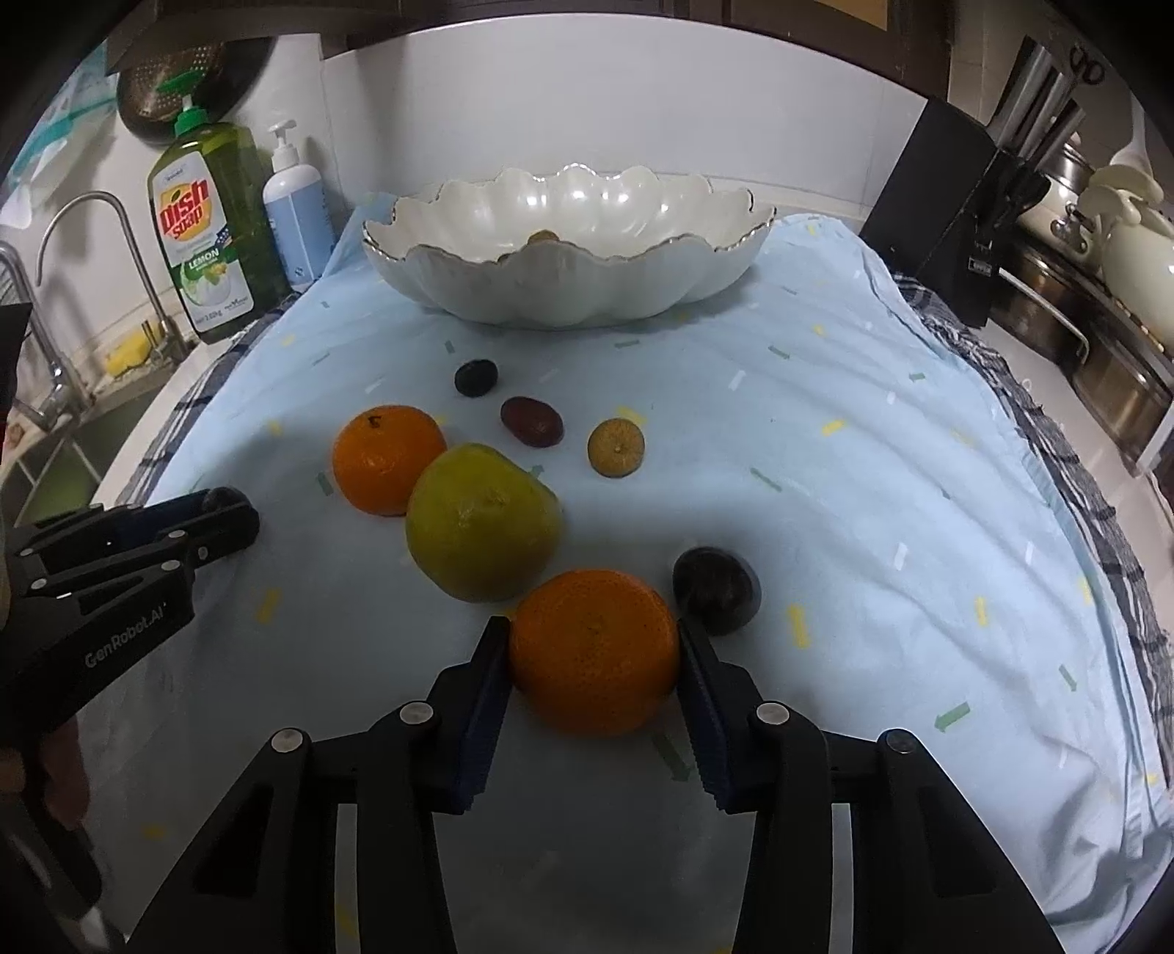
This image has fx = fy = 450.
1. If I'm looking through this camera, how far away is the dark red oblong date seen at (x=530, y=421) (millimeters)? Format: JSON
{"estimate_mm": 186}
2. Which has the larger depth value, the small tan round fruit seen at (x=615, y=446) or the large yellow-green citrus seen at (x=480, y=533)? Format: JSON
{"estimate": "small tan round fruit"}
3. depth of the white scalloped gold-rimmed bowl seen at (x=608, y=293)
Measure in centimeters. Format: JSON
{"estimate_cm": 20.4}
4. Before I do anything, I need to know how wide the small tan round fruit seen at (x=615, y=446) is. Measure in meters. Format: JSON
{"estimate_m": 0.023}
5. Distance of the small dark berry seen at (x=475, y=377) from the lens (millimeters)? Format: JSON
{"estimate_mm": 210}
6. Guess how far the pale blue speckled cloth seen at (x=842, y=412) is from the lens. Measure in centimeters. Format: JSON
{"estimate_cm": 20.3}
